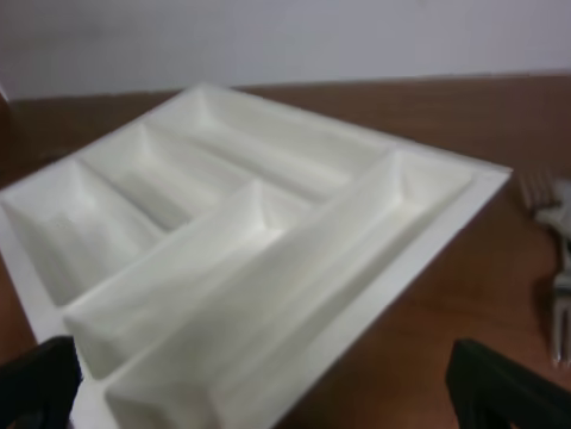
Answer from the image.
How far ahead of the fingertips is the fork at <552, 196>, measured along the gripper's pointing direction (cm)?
The fork at <552, 196>: 23.7 cm.
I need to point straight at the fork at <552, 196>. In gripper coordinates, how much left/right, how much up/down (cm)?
You'd move 25.2 cm to the right and 5.3 cm down.
